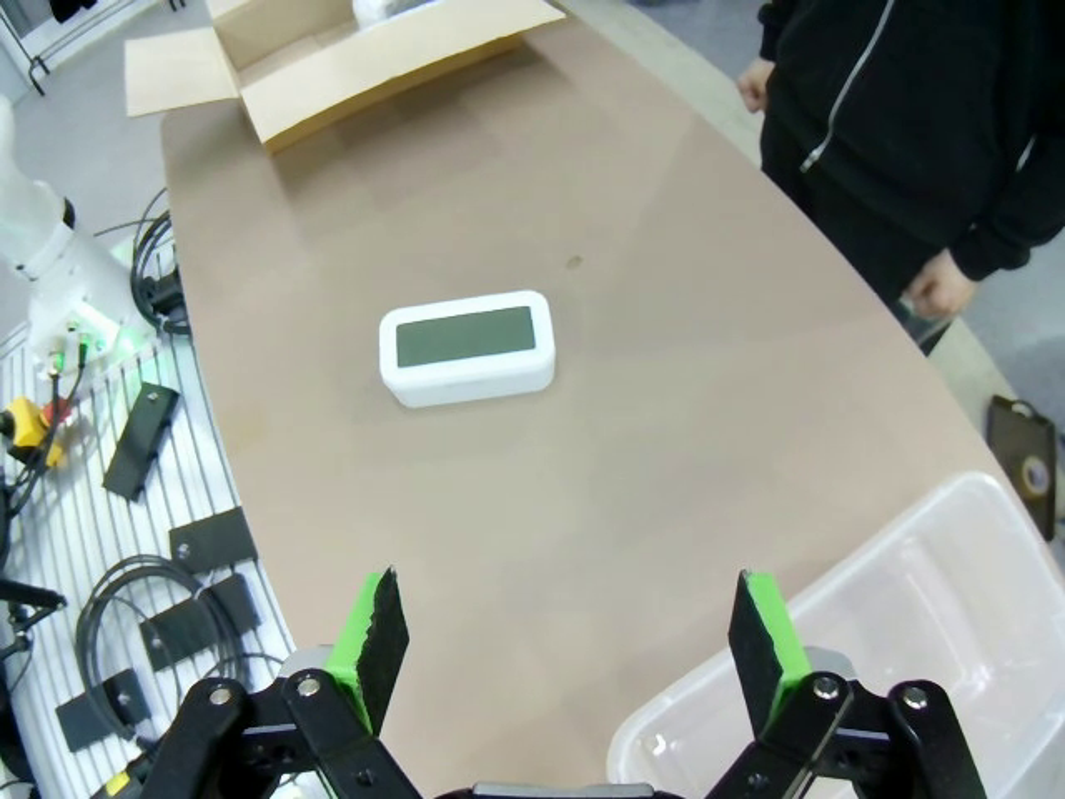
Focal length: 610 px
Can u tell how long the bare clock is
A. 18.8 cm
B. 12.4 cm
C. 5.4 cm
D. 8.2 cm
B.
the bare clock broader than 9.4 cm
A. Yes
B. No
B.
